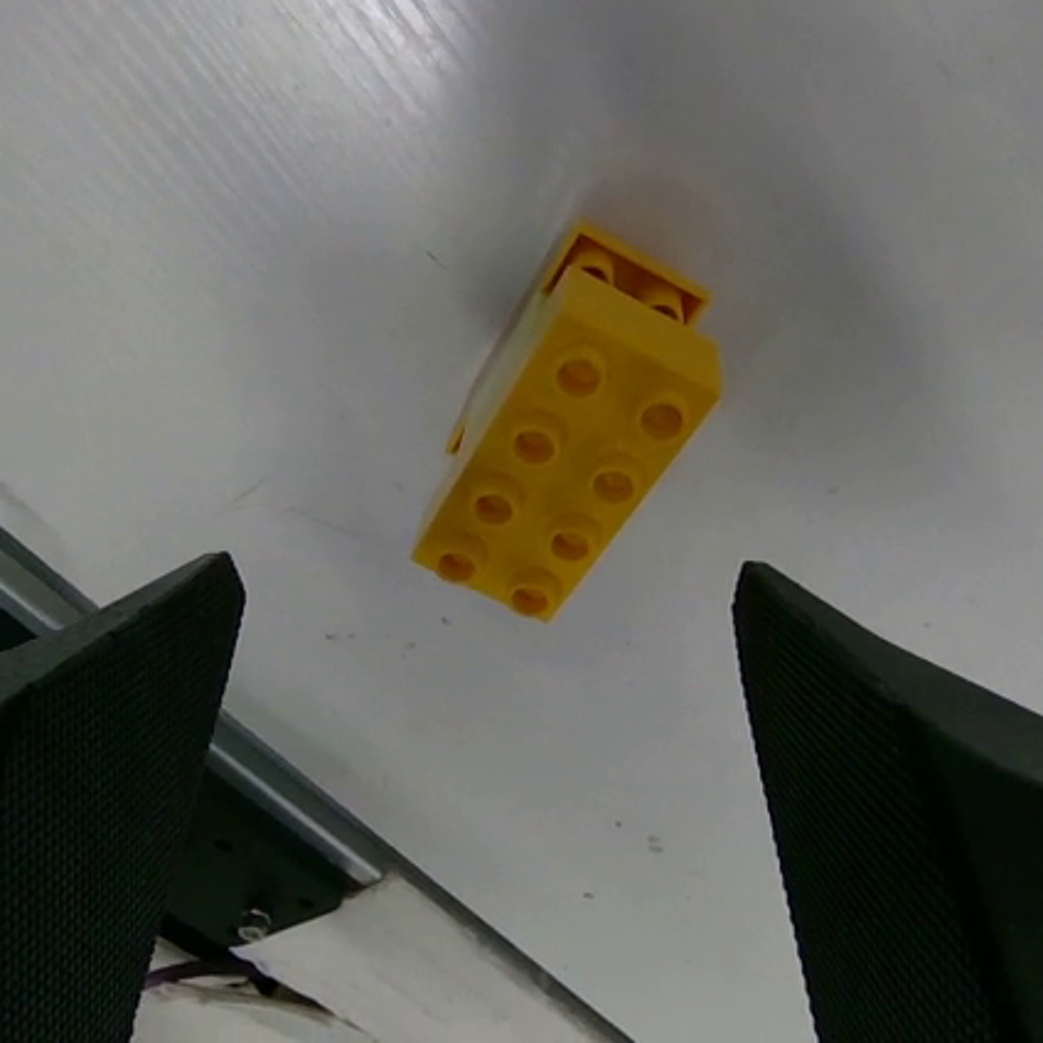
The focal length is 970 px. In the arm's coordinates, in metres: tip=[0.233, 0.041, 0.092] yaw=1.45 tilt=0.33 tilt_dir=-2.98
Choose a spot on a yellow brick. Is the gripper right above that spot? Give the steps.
Yellow brick: at (571, 456)
Going straight down, the gripper lands at: (505, 470)
Error right in the image ≈ 0.012 m
Error up in the image ≈ 0.002 m
Image right, in the arm's axes = (cos(yaw), sin(yaw)) = (cos(1.45), sin(1.45)) = (0.121, 0.993)
Image up, in the arm's axes = (-sin(yaw), cos(yaw)) = (-0.993, 0.121)
Move = error right · image right + error up · image up = 0.012 · (0.121, 0.993) + 0.002 · (-0.993, 0.121) = (-0.001, 0.012) m
Target = tip + move = (0.233, 0.041) + (-0.001, 0.012) = (0.232, 0.053) m
Distance to move = √((-0.001)² + 0.012²) = 0.012 m
Lined up (within 0.02 m)? 0.012 < 0.02, so yes
